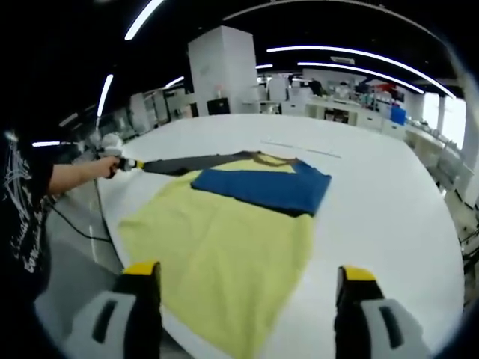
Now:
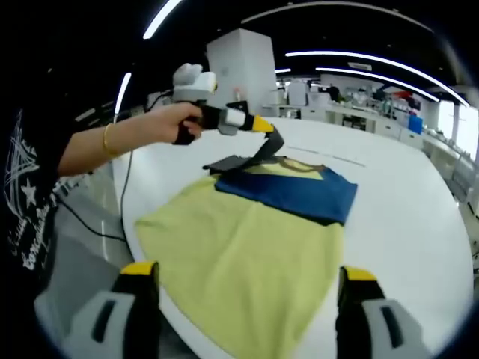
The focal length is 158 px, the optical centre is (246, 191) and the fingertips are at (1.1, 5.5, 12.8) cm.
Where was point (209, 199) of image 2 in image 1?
[185, 197]
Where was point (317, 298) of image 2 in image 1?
[286, 288]
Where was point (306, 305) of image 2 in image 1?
[275, 294]
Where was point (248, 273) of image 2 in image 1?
[220, 267]
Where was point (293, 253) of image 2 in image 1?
[263, 245]
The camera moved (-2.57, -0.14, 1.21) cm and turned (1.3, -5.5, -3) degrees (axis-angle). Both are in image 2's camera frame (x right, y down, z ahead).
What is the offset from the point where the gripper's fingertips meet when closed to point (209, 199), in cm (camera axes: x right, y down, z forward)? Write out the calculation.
In image 1: (185, 197)
Lens distortion: small
With the camera's turn undone = (185, 197) rotated by (-1.3, 5.5, 3) degrees = (201, 198)
Parallax in x = 201 - 209 = -8 px, too small to triangulate
Estimated depth ≈ 33.5 cm
Right of the camera ≈ -8.0 cm
Down from the camera ≈ 1.7 cm
From the fingertips = (right, down, depth) - fingertips = (-8.0, 1.7, 33.5) - (1.1, 5.5, 12.8) = (-9.1, -3.8, 20.7) cm
Would the fingertips close on that exact spot? no
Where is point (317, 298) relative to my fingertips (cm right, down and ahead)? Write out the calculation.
In image 1: (286, 288)
Lens distortion: too large to triangulate
Estimated depth ≈ 14.0 cm
Right of the camera ≈ 8.5 cm
Down from the camera ≈ 12.7 cm
From the fingertips = (right, down, depth) - fingertips = (8.5, 12.7, 14.0) - (1.1, 5.5, 12.8) = (7.4, 7.2, 1.2) cm
Would the fingertips close on that exact spot? no
